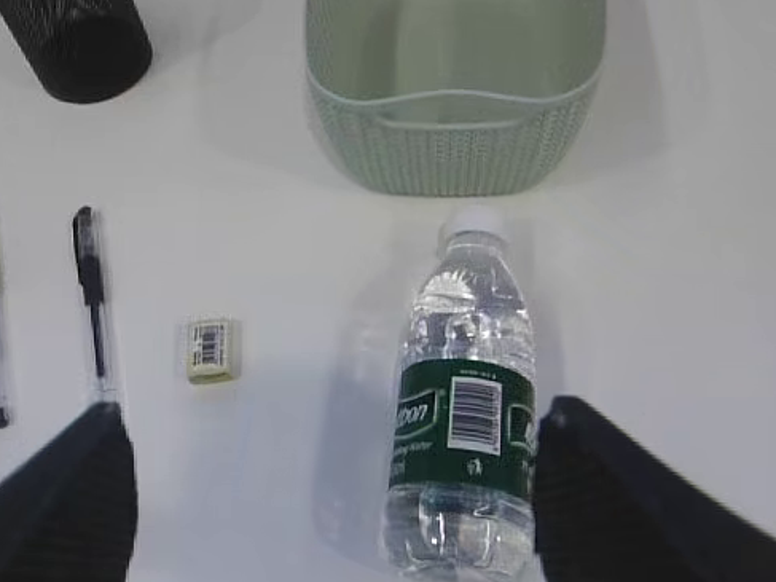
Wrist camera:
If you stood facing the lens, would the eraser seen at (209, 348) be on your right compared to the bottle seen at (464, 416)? Yes.
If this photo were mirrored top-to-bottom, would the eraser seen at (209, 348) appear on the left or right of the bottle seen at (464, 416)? Left.
